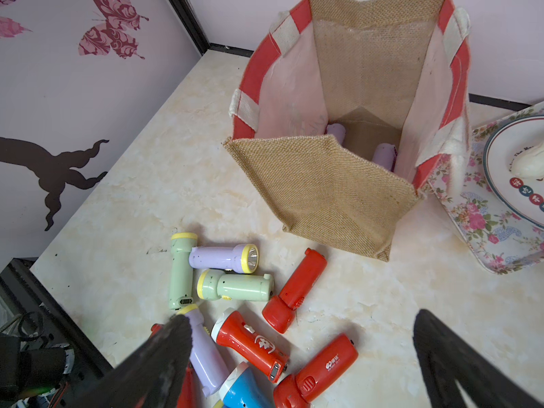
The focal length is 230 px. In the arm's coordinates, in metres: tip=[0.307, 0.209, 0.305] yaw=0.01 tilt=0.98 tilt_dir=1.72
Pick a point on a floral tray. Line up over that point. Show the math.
Floral tray: pixel (508, 244)
Going straight down, the gripper lands at: (341, 330)
Offset right in the image ≈ 0.258 m
Offset up in the image ≈ 0.108 m
Image right, in the arm's axes = (cos(yaw), sin(yaw)) = (cos(0.01), sin(0.01)) = (1.000, 0.010)
Image up, in the arm's axes = (-sin(yaw), cos(yaw)) = (-0.010, 1.000)
Move = offset right × image right + offset up × image up = 0.258 × (1.000, 0.010) + 0.108 × (-0.010, 1.000) = (0.257, 0.111) m
Goal = tip + move = (0.307, 0.209) + (0.257, 0.111) = (0.564, 0.320) m
Distance to move = √(0.257² + 0.111²) = 0.280 m
Lined up to begin with (within 0.02 m)? 0.280 ≥ 0.02, so no
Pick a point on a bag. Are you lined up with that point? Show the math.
Bag: pixel (366, 65)
Going straight down, the gripper lands at: (341, 330)
Offset right in the image ≈ 0.068 m
Offset up in the image ≈ 0.318 m
Image right, in the arm's axes = (cos(yaw), sin(yaw)) = (cos(0.01), sin(0.01)) = (1.000, 0.010)
Image up, in the arm's axes = (-sin(yaw), cos(yaw)) = (-0.010, 1.000)
Move = offset right × image right + offset up × image up = 0.068 × (1.000, 0.010) + 0.318 × (-0.010, 1.000) = (0.065, 0.319) m
Goal = tip + move = (0.307, 0.209) + (0.065, 0.319) = (0.372, 0.528) m
Distance to move = √(0.065² + 0.319²) = 0.326 m
Lined up (within 0.02 m)? 0.326 ≥ 0.02, so no
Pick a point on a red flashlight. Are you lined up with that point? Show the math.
Red flashlight: pixel (279, 309)
Going straight down, the gripper lands at: (341, 330)
Offset right in the image ≈ -0.087 m
Offset up in the image ≈ 0.024 m
Image right, in the arm's axes = (cos(yaw), sin(yaw)) = (cos(0.01), sin(0.01)) = (1.000, 0.010)
Image up, in the arm's axes = (-sin(yaw), cos(yaw)) = (-0.010, 1.000)
Move = offset right × image right + offset up × image up = -0.087 × (1.000, 0.010) + 0.024 × (-0.010, 1.000) = (-0.087, 0.023) m
Goal = tip + move = (0.307, 0.209) + (-0.087, 0.023) = (0.220, 0.232) m
Distance to move = √((-0.087)² + 0.023²) = 0.090 m
Lined up (within 0.02 m)? 0.090 ≥ 0.02, so no
